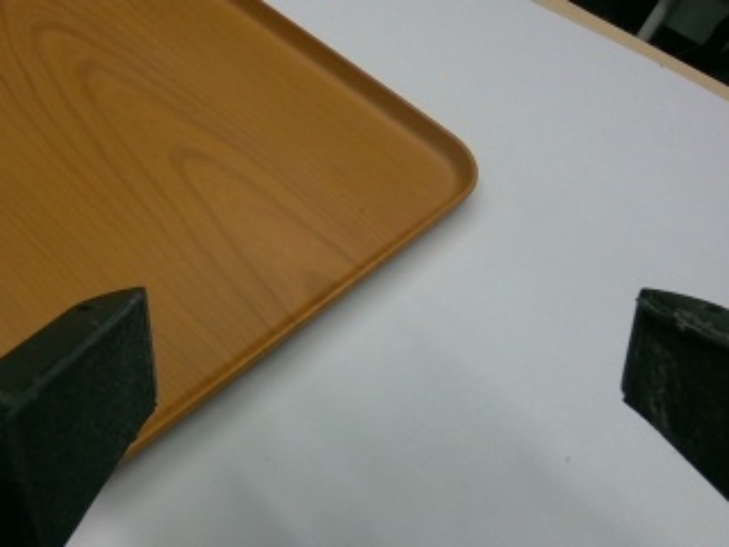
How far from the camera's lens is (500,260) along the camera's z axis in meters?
0.247

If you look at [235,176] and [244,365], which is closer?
[244,365]

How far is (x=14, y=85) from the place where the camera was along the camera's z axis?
9.80 inches

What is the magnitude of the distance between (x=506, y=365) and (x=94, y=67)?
0.268 metres

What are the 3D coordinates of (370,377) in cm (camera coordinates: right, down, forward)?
(0.2, 4.1, 19.7)

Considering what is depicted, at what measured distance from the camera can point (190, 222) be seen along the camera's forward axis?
220 mm

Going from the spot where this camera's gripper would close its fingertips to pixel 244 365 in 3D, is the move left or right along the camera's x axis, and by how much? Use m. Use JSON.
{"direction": "left", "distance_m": 0.048}

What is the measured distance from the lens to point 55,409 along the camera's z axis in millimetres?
62

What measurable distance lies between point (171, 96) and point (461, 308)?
0.628 ft

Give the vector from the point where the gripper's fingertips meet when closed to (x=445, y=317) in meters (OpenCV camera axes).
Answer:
(0.031, 0.013, 0.108)

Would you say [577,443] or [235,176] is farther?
[235,176]

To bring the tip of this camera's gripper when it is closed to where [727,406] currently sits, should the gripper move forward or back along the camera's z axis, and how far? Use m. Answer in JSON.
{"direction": "back", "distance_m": 0.037}

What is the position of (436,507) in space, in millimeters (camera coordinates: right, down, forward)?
(25, 81, 173)

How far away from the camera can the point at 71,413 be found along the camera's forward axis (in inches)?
2.58

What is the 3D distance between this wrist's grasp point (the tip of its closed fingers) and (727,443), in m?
0.065

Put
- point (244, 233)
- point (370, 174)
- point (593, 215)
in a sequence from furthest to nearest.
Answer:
point (593, 215)
point (370, 174)
point (244, 233)

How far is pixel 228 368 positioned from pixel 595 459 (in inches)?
5.76

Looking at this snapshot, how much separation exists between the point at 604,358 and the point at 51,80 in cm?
31.0

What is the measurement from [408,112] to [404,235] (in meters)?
0.088

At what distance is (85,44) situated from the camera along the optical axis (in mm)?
280

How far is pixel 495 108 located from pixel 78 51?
25.4cm

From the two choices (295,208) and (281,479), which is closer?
(281,479)

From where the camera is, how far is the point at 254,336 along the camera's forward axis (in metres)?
0.194

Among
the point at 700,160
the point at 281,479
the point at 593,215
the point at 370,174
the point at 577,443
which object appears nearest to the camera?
the point at 281,479

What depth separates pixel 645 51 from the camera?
1.404ft

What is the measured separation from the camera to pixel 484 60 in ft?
1.175

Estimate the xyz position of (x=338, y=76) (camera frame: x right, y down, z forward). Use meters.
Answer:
(-0.016, -0.122, 0.305)
